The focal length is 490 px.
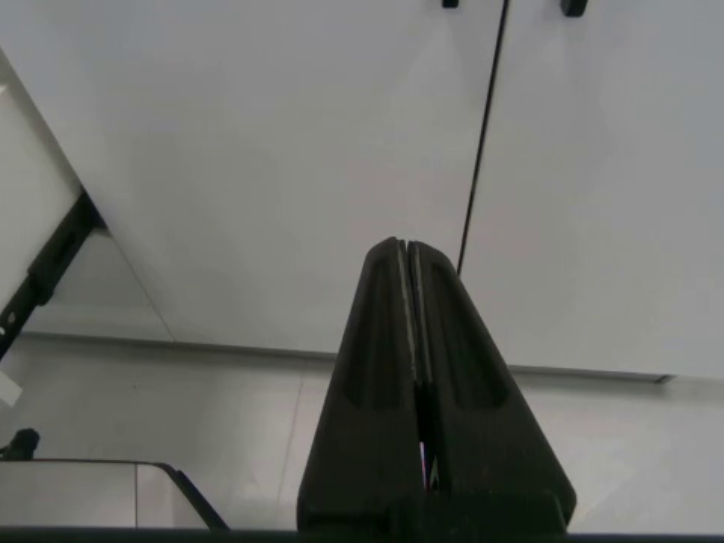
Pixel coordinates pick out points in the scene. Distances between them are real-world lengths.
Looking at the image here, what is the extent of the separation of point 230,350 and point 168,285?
0.21m

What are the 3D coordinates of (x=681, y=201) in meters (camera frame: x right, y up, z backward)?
(0.283, 0.062, -0.426)

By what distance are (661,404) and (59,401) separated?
2.880ft

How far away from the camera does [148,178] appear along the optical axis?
1.477 ft

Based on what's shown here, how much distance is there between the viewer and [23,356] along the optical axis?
77.8 cm

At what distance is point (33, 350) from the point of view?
782 millimetres

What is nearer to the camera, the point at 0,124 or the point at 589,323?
the point at 0,124

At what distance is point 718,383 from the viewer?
27.72 inches

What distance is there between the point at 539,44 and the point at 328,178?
0.653 ft

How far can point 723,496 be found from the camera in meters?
0.62

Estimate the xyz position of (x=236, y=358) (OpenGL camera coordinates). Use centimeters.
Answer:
(-19.5, -13.4, -75.6)

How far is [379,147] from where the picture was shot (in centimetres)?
40.5

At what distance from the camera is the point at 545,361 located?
2.146ft

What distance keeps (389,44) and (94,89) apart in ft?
0.77

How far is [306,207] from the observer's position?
0.47m

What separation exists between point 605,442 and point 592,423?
0.097ft

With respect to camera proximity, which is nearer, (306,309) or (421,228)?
(421,228)

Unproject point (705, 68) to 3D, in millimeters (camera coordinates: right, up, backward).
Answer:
(240, 142, -334)

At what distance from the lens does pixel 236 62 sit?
1.161 ft

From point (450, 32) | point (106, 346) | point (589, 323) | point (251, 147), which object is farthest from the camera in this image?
point (106, 346)

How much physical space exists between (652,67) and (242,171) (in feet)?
1.08

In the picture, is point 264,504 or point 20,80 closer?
point 20,80

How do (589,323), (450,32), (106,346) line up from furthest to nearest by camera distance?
(106,346) → (589,323) → (450,32)
